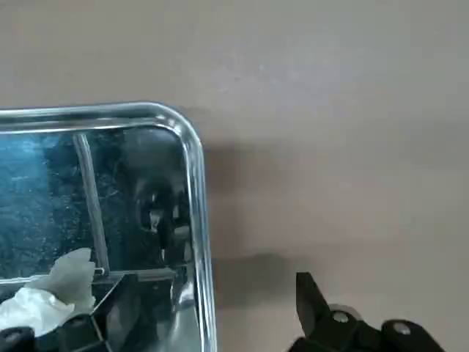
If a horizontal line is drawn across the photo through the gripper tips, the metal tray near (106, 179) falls above it.
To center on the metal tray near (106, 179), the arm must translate left.
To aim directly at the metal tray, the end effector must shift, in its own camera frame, up.
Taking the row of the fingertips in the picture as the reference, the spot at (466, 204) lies above it.
